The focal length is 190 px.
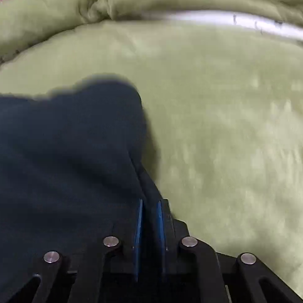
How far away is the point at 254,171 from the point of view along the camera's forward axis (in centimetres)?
14.1

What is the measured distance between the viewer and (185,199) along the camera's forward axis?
5.40 inches

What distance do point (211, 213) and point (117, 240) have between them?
0.078 m

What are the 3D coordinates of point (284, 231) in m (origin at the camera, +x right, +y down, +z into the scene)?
(0.101, 0.059, 0.109)

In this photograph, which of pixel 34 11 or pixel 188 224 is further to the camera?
pixel 34 11

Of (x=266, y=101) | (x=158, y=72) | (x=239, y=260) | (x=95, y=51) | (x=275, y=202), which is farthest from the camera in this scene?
(x=95, y=51)

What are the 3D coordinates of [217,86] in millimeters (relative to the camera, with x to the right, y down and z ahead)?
(79, -79, 210)

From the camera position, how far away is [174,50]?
278 millimetres

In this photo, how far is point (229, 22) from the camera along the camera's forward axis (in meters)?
0.343

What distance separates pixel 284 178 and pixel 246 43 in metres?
0.271

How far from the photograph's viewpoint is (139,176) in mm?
136

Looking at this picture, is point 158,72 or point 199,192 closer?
point 199,192

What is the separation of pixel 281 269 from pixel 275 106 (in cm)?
16.8

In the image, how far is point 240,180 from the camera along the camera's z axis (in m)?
0.139

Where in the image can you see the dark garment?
[38, 181]

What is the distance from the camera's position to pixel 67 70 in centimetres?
29.8

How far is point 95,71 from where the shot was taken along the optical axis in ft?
0.904

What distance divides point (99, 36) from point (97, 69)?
0.564 ft
